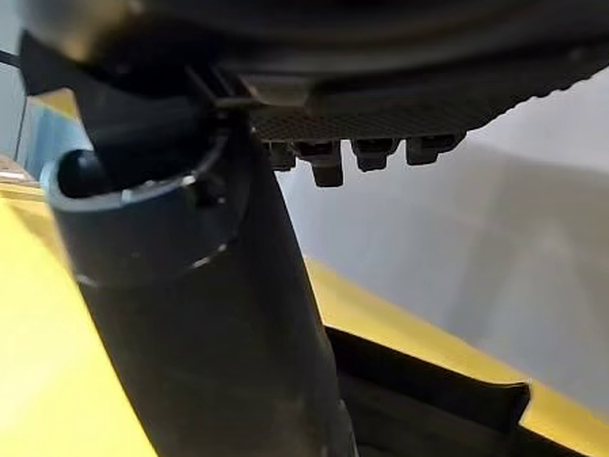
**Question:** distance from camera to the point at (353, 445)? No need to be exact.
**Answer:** 9 cm

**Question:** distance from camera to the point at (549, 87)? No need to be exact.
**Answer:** 6 cm

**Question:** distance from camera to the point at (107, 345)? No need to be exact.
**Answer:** 7 cm

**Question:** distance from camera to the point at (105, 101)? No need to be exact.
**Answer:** 6 cm

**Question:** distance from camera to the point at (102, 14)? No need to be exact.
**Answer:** 5 cm

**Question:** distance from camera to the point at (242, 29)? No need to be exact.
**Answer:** 5 cm

